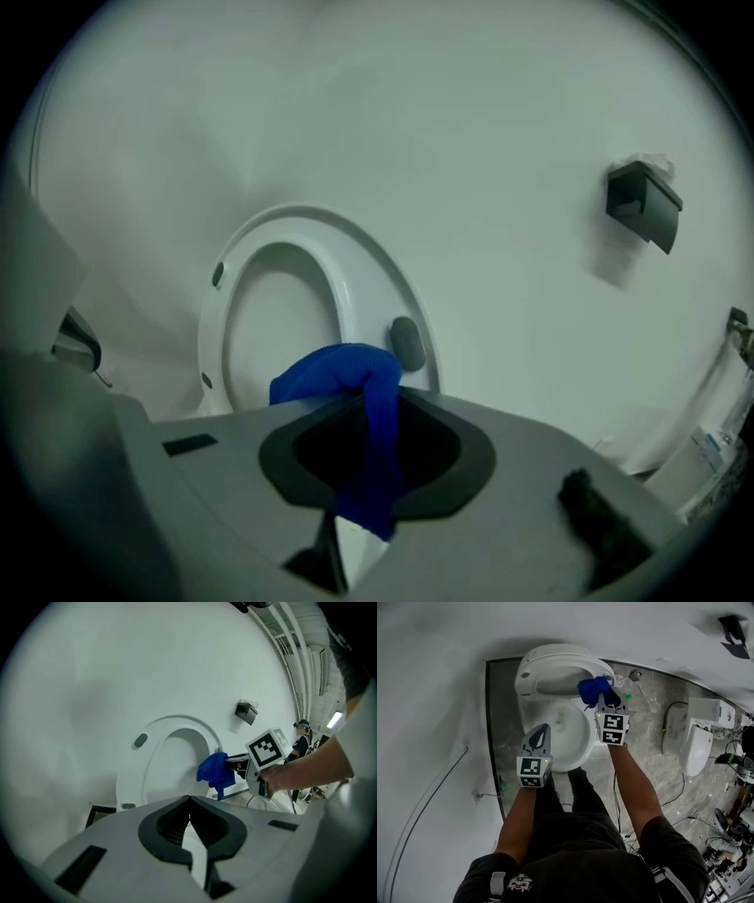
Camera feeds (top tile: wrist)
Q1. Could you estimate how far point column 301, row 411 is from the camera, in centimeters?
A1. I'd say 6.8 centimeters.

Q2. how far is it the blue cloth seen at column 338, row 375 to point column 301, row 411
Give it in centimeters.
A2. Around 3.4 centimeters, point to point.

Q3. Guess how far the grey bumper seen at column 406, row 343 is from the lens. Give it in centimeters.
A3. 12.5 centimeters from the camera.

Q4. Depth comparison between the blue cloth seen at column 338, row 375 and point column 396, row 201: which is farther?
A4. point column 396, row 201

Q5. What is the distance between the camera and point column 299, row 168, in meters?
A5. Looks like 0.433 meters.

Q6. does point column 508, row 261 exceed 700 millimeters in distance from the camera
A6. No.

